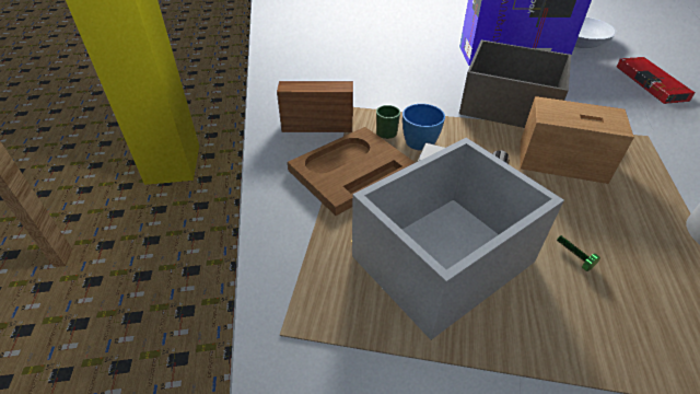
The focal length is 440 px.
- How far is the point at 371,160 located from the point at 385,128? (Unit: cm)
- Approx. 6.9 cm
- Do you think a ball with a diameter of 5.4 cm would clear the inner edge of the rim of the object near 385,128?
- No
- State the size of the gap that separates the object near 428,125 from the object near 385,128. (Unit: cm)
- Approx. 0.6 cm
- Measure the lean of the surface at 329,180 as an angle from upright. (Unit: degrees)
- Approx. 90°
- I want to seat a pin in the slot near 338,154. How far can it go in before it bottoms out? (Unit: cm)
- Approx. 0.9 cm
